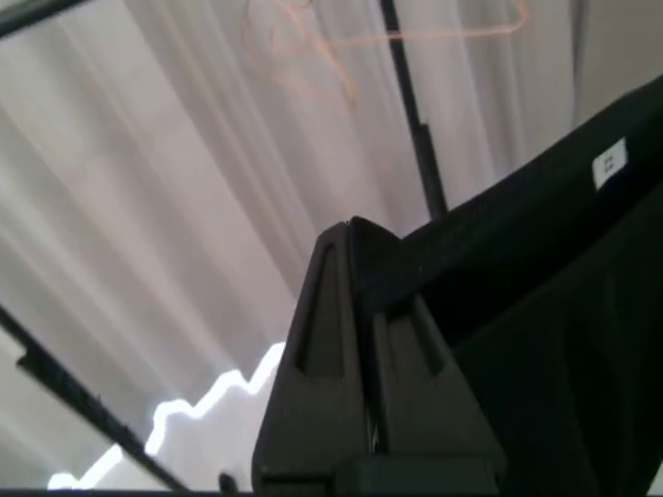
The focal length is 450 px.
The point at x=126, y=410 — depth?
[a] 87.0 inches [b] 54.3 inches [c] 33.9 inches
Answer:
[b]
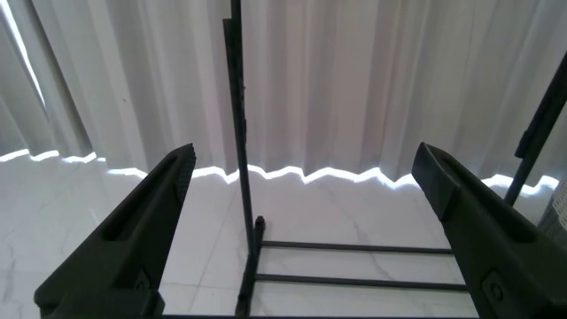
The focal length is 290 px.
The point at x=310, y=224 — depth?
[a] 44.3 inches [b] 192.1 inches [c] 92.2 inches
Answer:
[a]
